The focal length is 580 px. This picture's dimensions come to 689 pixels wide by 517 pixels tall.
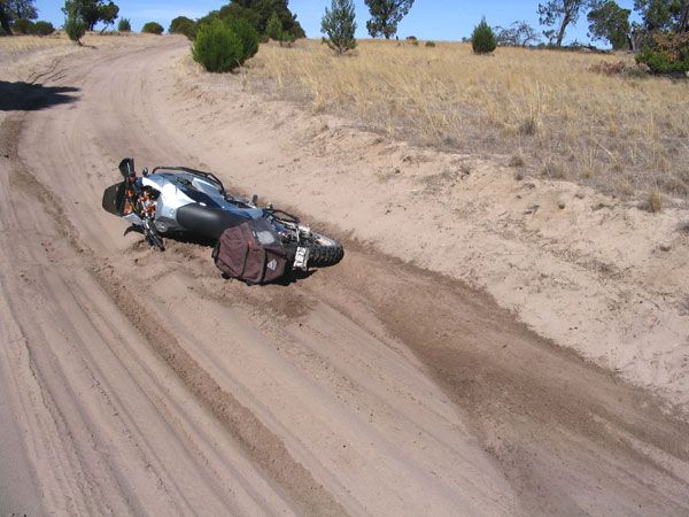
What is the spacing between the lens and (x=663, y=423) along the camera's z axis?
4945 mm

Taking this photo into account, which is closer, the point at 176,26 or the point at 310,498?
the point at 310,498

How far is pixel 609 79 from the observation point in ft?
62.4

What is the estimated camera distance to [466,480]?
430cm

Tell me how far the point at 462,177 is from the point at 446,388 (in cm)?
477

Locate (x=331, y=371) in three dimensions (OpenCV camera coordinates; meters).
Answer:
(-0.12, 1.06, 5.43)

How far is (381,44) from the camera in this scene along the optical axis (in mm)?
46375

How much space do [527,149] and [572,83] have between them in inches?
346

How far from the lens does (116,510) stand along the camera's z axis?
12.5ft

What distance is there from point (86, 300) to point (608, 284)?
230 inches

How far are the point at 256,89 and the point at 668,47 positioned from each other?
52.7 ft

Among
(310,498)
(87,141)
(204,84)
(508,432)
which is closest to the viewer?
(310,498)

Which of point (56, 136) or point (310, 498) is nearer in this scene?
point (310, 498)

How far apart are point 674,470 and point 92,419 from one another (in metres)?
4.53

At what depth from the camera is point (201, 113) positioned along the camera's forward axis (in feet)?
50.6

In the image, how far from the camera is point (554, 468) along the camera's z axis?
14.6ft

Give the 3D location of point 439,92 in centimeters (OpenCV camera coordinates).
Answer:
(247, -432, 1515)

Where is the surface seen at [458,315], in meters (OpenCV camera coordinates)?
(1.29, 0.64, 6.57)

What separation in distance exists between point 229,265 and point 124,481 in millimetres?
3169

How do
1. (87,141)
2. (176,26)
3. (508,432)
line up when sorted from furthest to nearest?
(176,26), (87,141), (508,432)

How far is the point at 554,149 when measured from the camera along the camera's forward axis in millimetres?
9930

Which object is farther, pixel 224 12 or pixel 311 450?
pixel 224 12

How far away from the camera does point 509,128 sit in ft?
36.1
